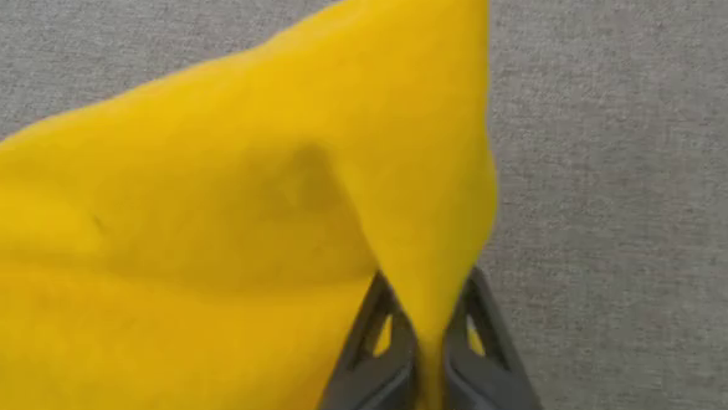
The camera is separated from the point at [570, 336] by 17.3 centimeters.
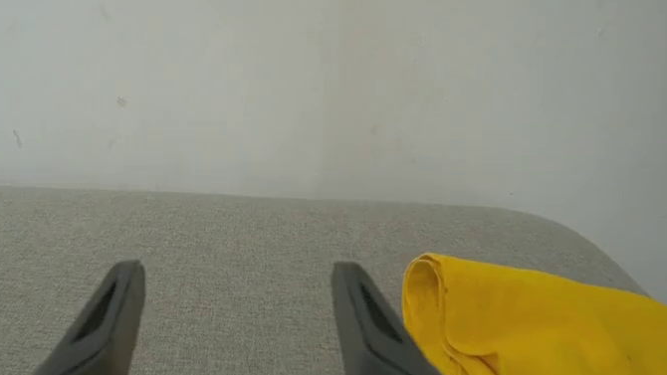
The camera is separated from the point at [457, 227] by 43.0 centimeters.
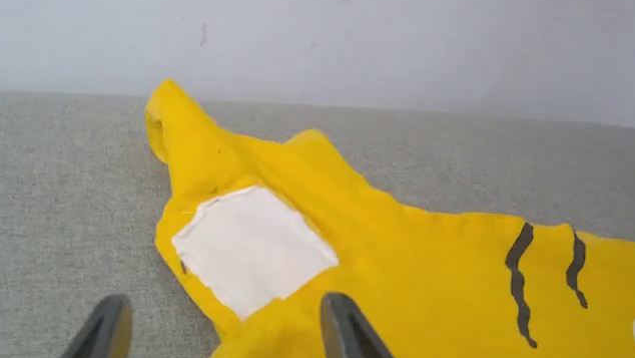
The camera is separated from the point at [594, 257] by 28.7 centimeters.
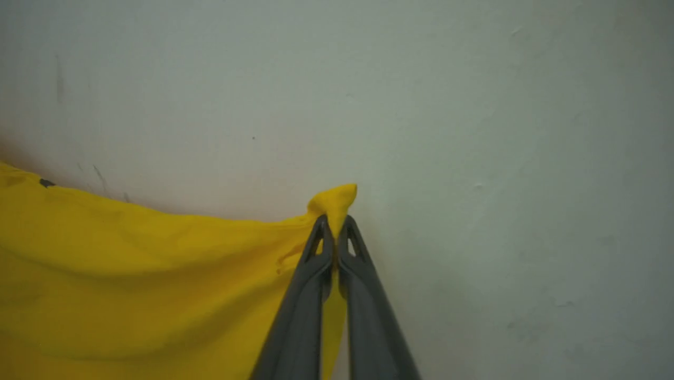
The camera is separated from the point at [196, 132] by 16.6 centimeters.
